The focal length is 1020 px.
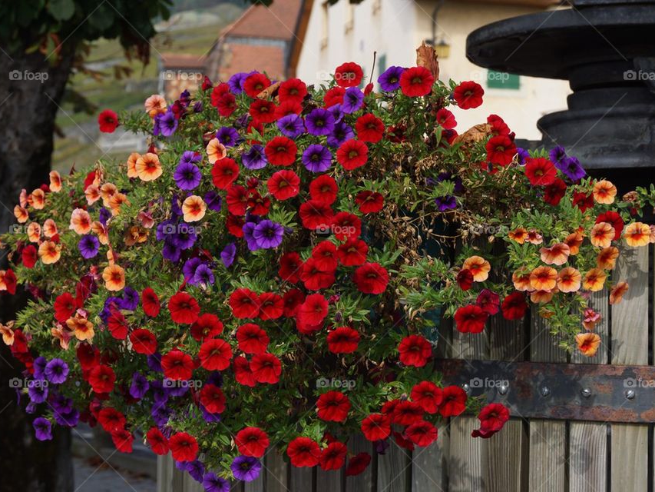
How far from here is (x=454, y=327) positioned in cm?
356

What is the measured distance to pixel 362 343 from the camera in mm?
3282

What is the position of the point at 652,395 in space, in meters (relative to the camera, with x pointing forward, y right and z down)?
(3.38, 1.07, 0.49)

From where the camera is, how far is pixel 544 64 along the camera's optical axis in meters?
4.50

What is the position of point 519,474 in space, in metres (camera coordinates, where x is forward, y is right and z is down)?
(3.54, 0.66, 0.79)

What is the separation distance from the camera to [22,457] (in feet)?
21.4

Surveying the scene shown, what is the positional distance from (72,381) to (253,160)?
4.25 ft

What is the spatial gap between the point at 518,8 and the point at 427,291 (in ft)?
73.3

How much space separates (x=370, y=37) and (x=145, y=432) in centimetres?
2304

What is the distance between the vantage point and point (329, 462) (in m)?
3.26

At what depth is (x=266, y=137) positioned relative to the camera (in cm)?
328

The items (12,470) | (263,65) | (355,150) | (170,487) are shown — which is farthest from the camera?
(263,65)

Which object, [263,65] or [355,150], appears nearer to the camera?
[355,150]

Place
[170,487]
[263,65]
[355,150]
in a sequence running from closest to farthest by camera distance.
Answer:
[355,150] < [170,487] < [263,65]

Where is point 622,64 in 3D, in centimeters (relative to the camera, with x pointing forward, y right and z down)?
(407, 117, -72)

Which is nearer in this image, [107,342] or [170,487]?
[107,342]

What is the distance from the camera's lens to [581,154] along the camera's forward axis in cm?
384

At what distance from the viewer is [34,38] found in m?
6.40

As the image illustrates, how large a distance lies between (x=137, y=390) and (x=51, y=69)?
3576 mm

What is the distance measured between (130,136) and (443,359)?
237 feet

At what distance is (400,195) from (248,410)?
85 centimetres

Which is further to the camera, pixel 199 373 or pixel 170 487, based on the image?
pixel 170 487

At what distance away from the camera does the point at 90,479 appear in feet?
30.7
